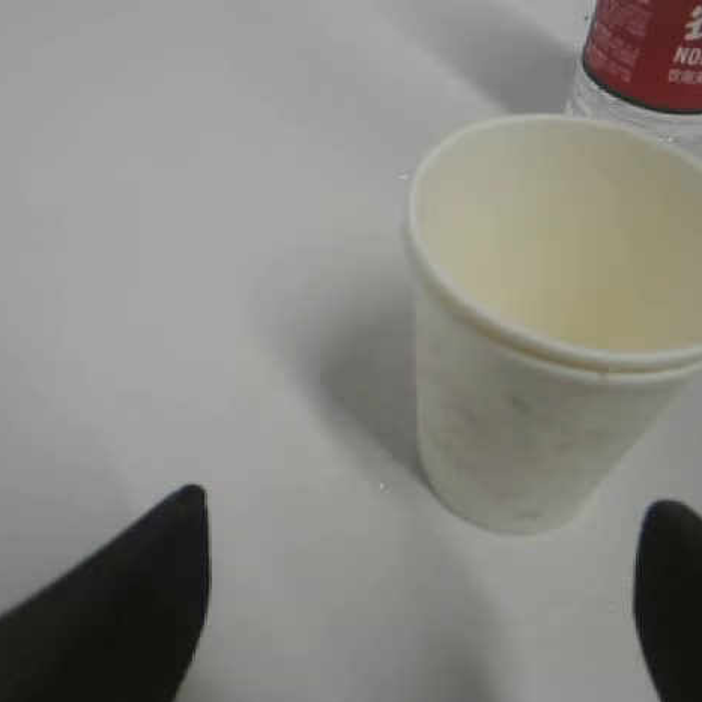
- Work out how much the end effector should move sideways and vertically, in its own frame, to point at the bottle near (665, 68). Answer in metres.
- Right by 0.086 m and up by 0.067 m.
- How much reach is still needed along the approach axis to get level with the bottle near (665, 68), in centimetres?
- Around 18.5 cm.
